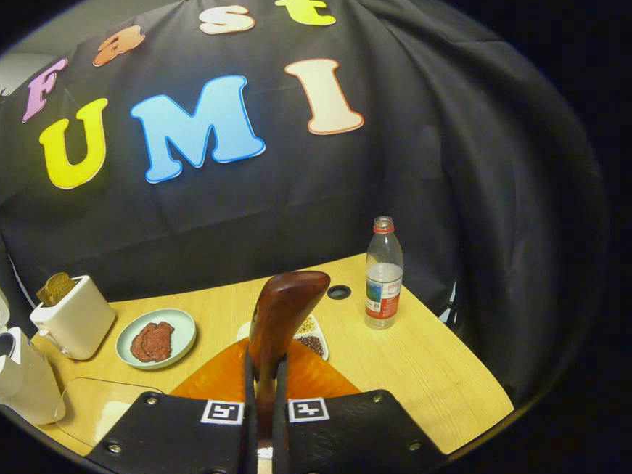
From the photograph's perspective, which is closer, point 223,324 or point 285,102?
point 223,324

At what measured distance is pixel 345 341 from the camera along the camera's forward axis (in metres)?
0.383

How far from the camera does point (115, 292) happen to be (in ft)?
1.947

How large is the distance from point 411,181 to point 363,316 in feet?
1.457

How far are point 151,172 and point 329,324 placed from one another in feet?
2.087

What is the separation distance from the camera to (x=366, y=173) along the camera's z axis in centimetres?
66.1

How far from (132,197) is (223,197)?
0.937 feet

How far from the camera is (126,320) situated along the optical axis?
1.477 feet

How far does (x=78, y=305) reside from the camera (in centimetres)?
30.3

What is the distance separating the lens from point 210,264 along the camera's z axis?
642 mm

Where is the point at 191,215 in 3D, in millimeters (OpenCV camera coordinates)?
(-345, -71, 581)

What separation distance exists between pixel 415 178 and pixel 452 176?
0.118 m

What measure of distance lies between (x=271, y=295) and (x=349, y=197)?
2.032ft

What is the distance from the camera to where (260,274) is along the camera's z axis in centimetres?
68.8

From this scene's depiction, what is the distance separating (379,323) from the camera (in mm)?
388

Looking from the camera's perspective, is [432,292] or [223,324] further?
[432,292]

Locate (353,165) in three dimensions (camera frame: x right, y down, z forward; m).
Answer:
(0.115, -0.232, 0.642)

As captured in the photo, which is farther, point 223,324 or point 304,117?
point 304,117

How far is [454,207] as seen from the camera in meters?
0.582

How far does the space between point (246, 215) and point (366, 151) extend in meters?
0.412

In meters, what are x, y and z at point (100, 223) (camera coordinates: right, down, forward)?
(-0.675, -0.052, 0.505)
